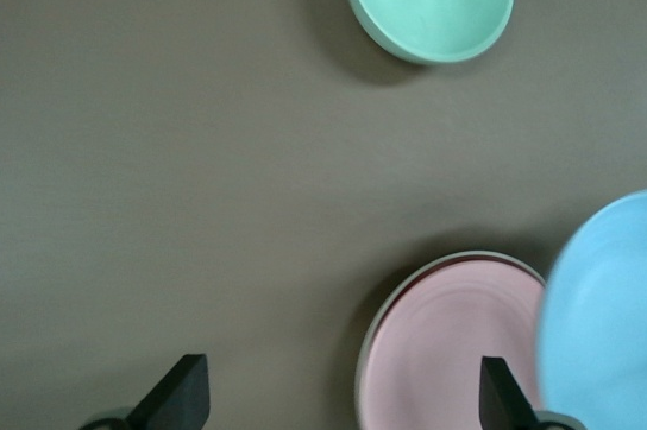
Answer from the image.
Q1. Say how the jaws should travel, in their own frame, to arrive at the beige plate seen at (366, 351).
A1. 6 mm right / 56 mm down / 167 mm forward

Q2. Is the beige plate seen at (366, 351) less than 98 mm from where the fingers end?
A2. no

